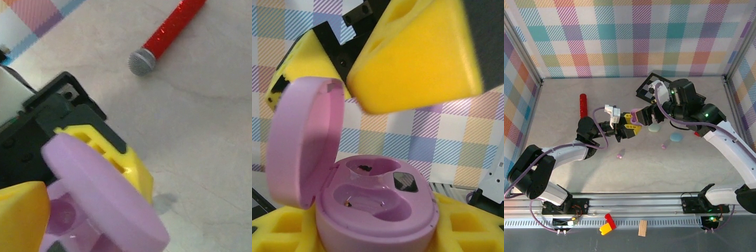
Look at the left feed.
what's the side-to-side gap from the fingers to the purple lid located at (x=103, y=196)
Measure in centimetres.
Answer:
left by 2.2
